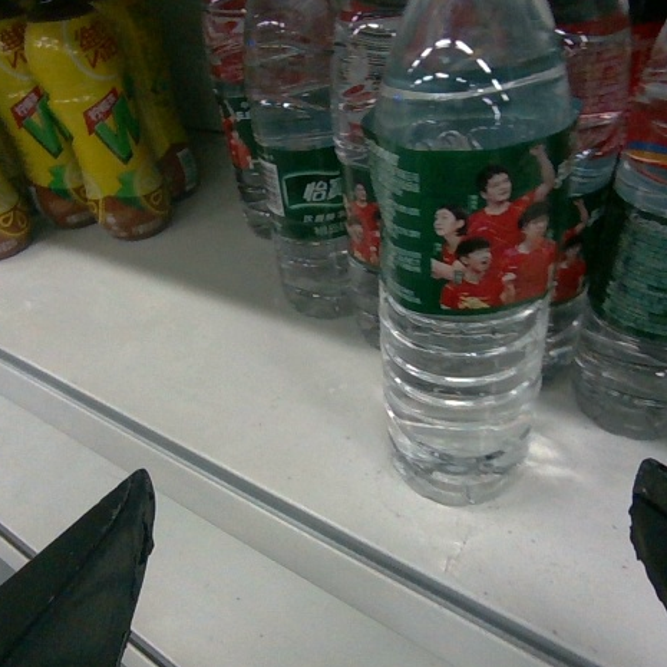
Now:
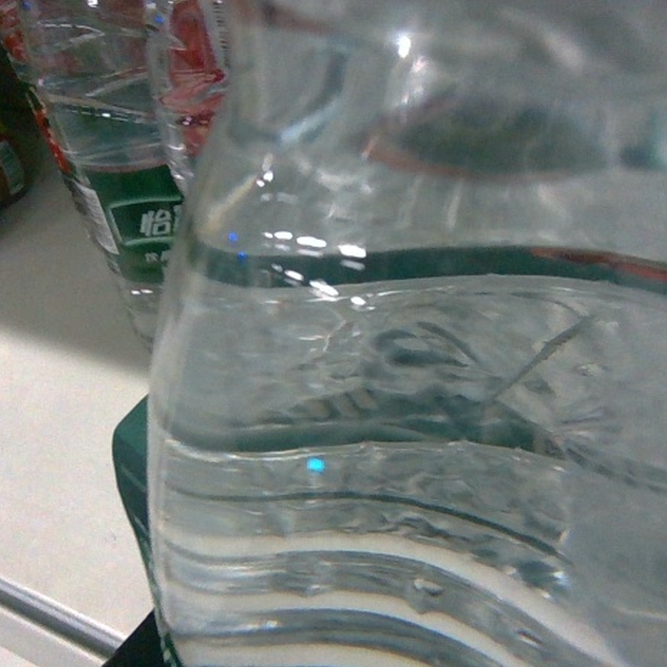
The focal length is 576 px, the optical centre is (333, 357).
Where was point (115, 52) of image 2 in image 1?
[307, 64]
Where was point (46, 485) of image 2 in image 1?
[212, 388]
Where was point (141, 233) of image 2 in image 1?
[303, 199]
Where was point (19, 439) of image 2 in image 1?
[192, 357]
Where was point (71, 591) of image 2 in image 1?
[230, 455]
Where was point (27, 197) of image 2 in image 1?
[197, 193]
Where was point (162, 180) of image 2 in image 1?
[326, 158]
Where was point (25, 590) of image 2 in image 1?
[196, 452]
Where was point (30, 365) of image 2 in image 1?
[200, 309]
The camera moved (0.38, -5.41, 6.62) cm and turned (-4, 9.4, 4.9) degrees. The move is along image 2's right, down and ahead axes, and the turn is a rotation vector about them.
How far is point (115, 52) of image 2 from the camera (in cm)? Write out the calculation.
Same point in image 1: (307, 64)
Lens distortion: small
Corrected for the turn = (307, 64) rotated by (4, -9.4, -4.9) degrees = (179, 11)
Parallax in x = 179 − 115 = 64 px
Pixels from centre = 179 − 333 = -154 px
Depth = (focal length × move right − pixels from centre × move ahead) / parallax = (576 × 0.38 − (-154) × 6.62) / 64 = (218.88 − (-1019.48)) / 64 = 1238.36 / 64 = 19.3 cm
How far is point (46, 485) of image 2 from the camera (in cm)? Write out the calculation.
Same point in image 1: (212, 388)
Lens distortion: small
Corrected for the turn = (212, 388) rotated by (4, -9.4, -4.9) degrees = (111, 363)
Parallax in y = 363 − 485 = -122 px
Pixels from centre = 363 − 357 = 6 px
Depth = (focal length × move down − pixels from centre × move ahead) / parallax = (576 × (-5.41) − 6 × 6.62) / (-122) = (-3116.16 − 39.72) / (-122) = -3155.88 / (-122) = 25.9 cm
